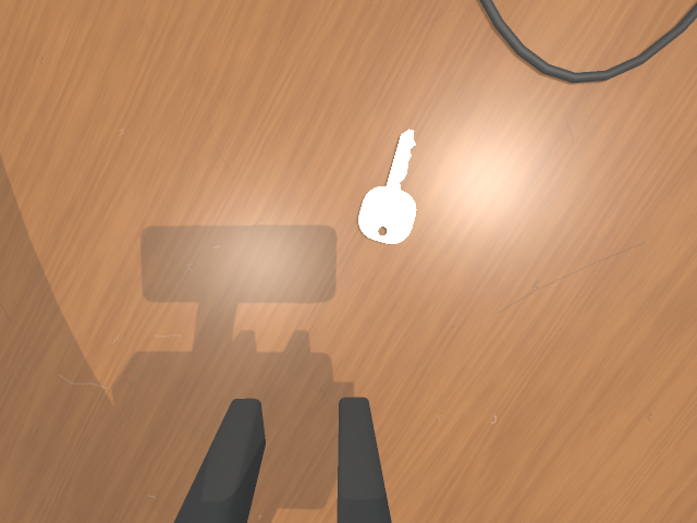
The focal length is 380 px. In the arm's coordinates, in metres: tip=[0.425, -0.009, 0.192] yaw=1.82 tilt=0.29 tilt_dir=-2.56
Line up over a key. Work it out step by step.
Key: at (391, 201)
Spot straight below the gripper: (344, 314)
Error right in the picture ≈ 0.021 m
Error up in the picture ≈ 0.051 m
Picture right, in the arm's axes = (cos(yaw), sin(yaw)) = (cos(1.82), sin(1.82)) = (-0.247, 0.969)
Picture up, in the arm's axes = (-sin(yaw), cos(yaw)) = (-0.969, -0.247)
Move = error right · picture right + error up · picture up = 0.021 · (-0.247, 0.969) + 0.051 · (-0.969, -0.247) = (-0.055, 0.008) m
Target = tip + move = (0.425, -0.009) + (-0.055, 0.008) = (0.370, -0.001) m
Distance to move = √((-0.055)² + 0.008²) = 0.056 m
Lined up before the move (within 0.02 m)? 0.056 ≥ 0.02, so no
